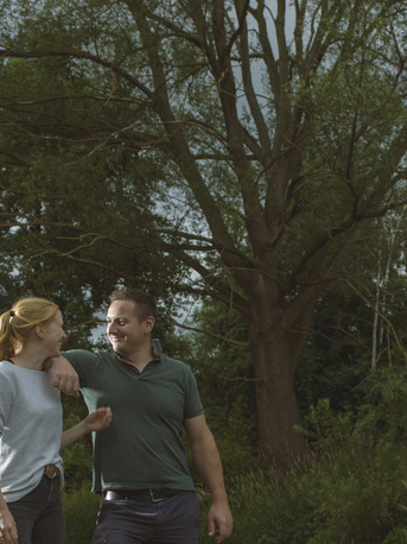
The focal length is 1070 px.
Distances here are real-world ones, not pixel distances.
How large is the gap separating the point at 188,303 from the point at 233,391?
302 centimetres

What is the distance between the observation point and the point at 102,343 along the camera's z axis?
21719 millimetres

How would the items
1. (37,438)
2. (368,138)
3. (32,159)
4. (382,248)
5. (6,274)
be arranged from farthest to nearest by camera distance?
1. (6,274)
2. (382,248)
3. (32,159)
4. (368,138)
5. (37,438)

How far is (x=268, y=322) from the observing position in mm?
20037

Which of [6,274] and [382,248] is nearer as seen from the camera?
[382,248]

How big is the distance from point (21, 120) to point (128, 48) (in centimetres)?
237

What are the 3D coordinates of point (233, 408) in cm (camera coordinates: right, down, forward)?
(73, 337, 2645)

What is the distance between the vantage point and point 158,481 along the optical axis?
4.82m

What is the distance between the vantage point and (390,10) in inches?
785

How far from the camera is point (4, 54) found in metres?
19.9

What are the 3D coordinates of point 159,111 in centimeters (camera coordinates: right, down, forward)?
(-83, -301, 2030)

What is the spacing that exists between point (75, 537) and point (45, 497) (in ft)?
54.9

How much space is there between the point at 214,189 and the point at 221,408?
8215 millimetres

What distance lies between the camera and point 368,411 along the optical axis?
21.0m

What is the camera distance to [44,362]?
16.0 ft

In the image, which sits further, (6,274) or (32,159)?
(6,274)

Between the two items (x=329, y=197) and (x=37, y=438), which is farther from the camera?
(x=329, y=197)

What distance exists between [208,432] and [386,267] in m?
21.9

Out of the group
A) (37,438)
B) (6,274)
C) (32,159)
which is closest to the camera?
(37,438)

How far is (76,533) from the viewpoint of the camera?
21.0 m

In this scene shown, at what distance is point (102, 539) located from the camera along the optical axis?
15.7 ft

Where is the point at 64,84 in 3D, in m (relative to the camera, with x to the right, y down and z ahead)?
(-2.49, -3.33, 19.31)

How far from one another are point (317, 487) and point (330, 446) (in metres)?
1.99
